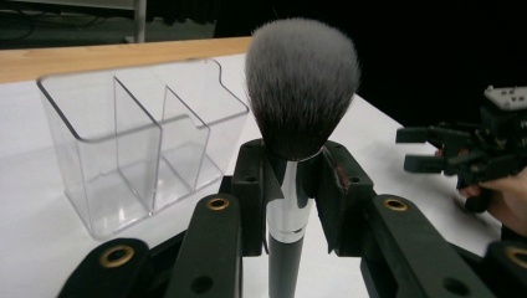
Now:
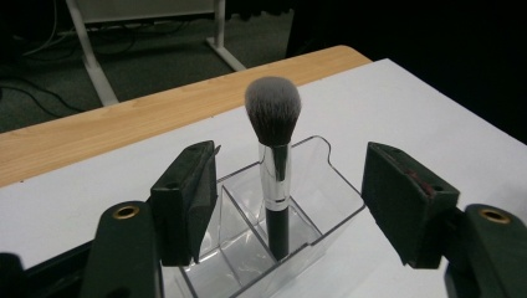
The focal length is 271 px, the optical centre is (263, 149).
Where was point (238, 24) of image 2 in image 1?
[160, 27]
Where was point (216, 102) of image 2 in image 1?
[126, 64]
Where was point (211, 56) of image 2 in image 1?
hidden
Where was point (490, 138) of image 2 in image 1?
[365, 111]
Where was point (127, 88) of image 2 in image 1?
hidden
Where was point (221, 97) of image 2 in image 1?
[131, 60]
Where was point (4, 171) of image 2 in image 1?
out of view
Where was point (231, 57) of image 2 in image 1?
hidden
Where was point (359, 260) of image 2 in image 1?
hidden
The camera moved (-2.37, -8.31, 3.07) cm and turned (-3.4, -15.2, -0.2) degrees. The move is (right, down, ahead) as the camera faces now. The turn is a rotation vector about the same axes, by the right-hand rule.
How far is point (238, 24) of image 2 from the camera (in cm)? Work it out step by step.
Same point in image 1: (160, 27)
Lens distortion: small
Corrected for the turn = (160, 27) rotated by (3.4, 15.2, 0.2) degrees = (235, 15)
Disparity in y = 15 - 24 = -9 px, too small to triangulate
Estimated depth ~ 208.6 cm
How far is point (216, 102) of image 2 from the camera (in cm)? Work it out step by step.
Same point in image 1: (126, 64)
Lens distortion: small
Corrected for the turn = (126, 64) rotated by (3.4, 15.2, 0.2) degrees = (206, 54)
Disparity in y = 54 - 102 = -48 px
Pixels from centre = 54 - 149 = -95 px
Depth = (focal length * move down - pixels from centre * move ahead) / disparity = (271 * (-8.31) - (-95) * 3.07) / (-48) = (-2252.01 - (-291.65)) / (-48) = -1960.36 / (-48) = 40.8 cm
